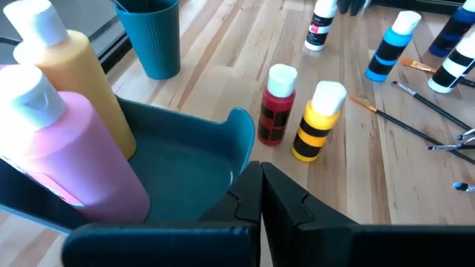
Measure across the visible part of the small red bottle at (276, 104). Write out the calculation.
Real span ≈ 3.1 cm
Edge pixels: (262, 101), (290, 108)
Span in pixels = √((290 - 262)² + (108 - 101)²) = 29 px
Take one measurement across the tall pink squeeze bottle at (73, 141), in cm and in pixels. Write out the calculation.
Real span ≈ 5.5 cm
Edge pixels: (43, 186), (95, 111)
Span in pixels = √((95 - 43)² + (186 - 111)²) = 91 px
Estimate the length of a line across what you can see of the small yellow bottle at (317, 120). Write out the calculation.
Real span ≈ 3.0 cm
Edge pixels: (304, 113), (331, 128)
Span in pixels = √((331 - 304)² + (128 - 113)²) = 31 px
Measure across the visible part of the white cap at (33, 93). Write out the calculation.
Real span ≈ 3.2 cm
Edge pixels: (33, 66), (33, 130)
Span in pixels = 130 - 66 = 64 px
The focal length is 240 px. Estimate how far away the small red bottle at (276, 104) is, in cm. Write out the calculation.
Distance = focal length · real span / span in pixels = 240 · 3.1 / 29 = 25.7 cm
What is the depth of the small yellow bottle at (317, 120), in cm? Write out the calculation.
Distance = focal length · real span / span in pixels = 240 · 3.0 / 31 = 23.2 cm
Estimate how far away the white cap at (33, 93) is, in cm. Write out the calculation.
Distance = focal length · real span / span in pixels = 240 · 3.2 / 64 = 12.0 cm
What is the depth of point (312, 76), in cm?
38.7
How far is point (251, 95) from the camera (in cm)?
35.5
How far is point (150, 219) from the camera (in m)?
0.234
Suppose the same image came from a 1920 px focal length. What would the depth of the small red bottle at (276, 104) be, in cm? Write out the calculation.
Distance = focal length · real span / span in pixels = 1920 · 3.1 / 29 = 205.2 cm
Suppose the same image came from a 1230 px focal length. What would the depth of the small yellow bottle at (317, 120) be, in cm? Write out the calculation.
Distance = focal length · real span / span in pixels = 1230 · 3.0 / 31 = 119.0 cm
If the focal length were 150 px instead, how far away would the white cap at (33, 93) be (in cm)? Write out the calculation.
Distance = focal length · real span / span in pixels = 150 · 3.2 / 64 = 7.5 cm
